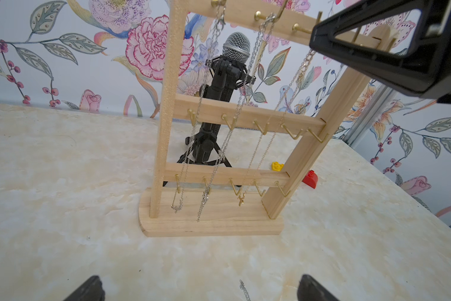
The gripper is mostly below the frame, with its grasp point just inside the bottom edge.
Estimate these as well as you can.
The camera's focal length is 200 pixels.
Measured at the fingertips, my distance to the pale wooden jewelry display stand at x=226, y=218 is 23.9cm.
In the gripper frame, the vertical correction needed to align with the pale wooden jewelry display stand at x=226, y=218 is 12.3cm down.
